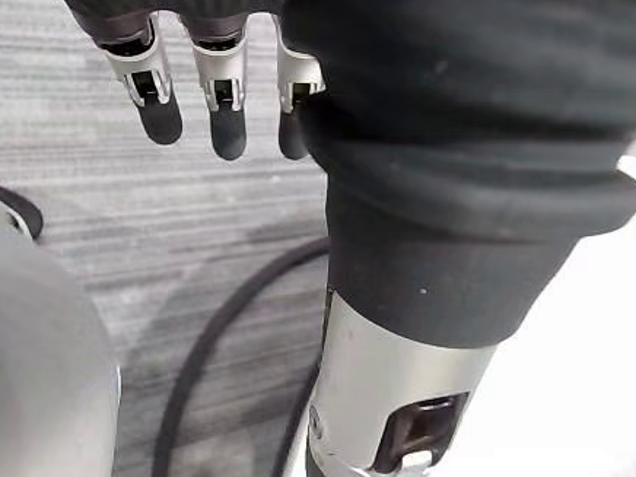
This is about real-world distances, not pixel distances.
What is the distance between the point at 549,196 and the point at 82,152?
61.0 centimetres

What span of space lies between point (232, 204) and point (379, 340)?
584mm

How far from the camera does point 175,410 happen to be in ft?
1.795

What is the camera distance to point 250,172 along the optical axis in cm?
66.1

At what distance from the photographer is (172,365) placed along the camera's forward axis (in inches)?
21.90

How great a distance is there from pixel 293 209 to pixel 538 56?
0.636 meters

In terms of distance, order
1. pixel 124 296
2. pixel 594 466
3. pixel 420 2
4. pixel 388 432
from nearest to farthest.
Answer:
pixel 420 2
pixel 388 432
pixel 594 466
pixel 124 296

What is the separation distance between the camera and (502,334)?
74 millimetres

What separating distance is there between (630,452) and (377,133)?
43.1 cm

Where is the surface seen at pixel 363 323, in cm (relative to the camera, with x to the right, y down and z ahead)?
(0.8, 1.4, 7.4)

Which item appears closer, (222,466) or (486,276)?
(486,276)

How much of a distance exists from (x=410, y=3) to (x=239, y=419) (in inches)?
24.00

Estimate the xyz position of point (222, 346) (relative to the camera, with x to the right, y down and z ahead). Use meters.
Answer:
(-0.132, 0.149, 0.591)

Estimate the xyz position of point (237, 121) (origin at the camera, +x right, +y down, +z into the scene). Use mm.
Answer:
(-36, -51, 195)

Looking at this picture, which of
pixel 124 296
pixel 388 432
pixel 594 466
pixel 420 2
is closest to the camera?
pixel 420 2

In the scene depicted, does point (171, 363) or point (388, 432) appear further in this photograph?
point (171, 363)

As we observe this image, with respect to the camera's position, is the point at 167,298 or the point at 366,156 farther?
the point at 167,298

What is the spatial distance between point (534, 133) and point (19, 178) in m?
0.607

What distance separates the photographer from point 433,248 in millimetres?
63

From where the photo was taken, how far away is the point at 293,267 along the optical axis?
0.663 m

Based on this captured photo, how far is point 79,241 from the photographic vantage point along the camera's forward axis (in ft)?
1.746

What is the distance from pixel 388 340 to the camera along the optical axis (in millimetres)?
73

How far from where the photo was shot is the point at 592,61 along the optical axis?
0.164ft
